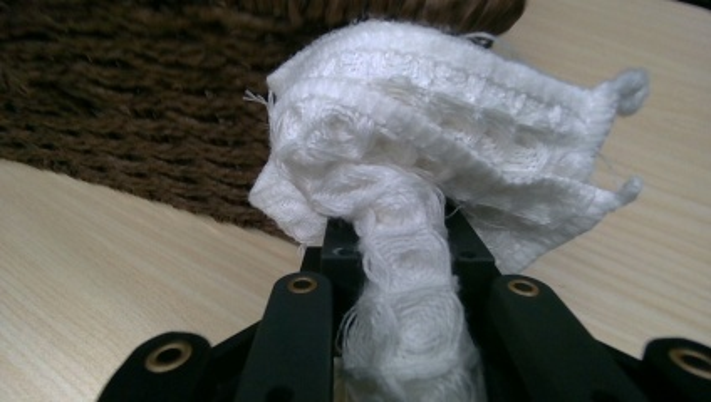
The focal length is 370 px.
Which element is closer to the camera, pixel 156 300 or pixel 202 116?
pixel 202 116

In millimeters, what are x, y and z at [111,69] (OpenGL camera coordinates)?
(-75, 40, -111)

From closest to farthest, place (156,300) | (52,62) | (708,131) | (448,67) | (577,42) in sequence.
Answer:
1. (448,67)
2. (52,62)
3. (156,300)
4. (708,131)
5. (577,42)

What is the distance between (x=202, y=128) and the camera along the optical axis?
12.5cm

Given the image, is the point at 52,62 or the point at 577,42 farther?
the point at 577,42

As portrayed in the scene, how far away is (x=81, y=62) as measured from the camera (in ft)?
0.37

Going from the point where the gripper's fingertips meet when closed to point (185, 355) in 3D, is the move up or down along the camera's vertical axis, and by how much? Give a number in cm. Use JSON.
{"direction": "down", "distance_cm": 1.8}

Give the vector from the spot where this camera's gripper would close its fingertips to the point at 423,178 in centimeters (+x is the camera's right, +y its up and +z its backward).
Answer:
(0.7, 1.2, 2.8)

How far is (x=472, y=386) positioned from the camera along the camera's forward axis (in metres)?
0.07

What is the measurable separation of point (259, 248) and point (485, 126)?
0.13 m

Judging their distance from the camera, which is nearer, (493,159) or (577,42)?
(493,159)

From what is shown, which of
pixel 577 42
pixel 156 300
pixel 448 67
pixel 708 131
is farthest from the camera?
pixel 577 42

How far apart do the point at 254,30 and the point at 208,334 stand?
0.12m

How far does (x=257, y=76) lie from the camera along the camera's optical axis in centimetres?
8.2

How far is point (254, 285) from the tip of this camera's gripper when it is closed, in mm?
80

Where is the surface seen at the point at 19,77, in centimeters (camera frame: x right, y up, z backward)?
(-11.5, 4.2, -12.5)

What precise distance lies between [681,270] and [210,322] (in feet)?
0.71

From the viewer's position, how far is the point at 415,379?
0.06m

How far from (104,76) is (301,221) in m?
0.08

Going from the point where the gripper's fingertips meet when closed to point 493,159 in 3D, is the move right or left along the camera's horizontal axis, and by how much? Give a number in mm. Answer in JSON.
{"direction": "right", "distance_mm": 22}

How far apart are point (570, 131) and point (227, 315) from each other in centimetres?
14.2

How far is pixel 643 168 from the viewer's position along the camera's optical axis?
206mm

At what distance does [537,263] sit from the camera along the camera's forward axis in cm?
17.2

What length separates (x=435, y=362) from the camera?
63 millimetres

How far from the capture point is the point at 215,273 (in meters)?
0.17

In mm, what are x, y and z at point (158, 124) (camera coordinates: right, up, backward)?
(-70, 27, -130)

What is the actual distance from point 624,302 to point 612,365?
0.14m
